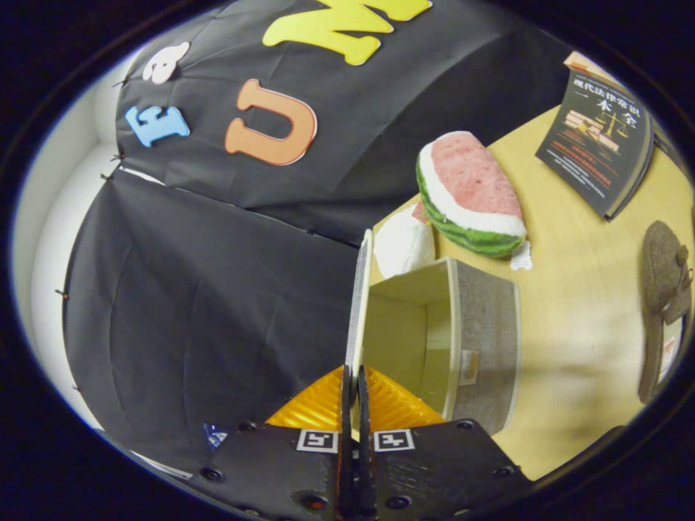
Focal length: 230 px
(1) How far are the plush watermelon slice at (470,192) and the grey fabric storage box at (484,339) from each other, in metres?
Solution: 0.239 m
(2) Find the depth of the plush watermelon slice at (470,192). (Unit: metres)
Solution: 0.299 m
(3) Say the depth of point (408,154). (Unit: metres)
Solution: 0.592 m
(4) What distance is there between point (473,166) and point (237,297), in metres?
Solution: 0.967 m
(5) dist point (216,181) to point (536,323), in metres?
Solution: 1.110 m
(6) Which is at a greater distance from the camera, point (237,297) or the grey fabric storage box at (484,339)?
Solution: point (237,297)
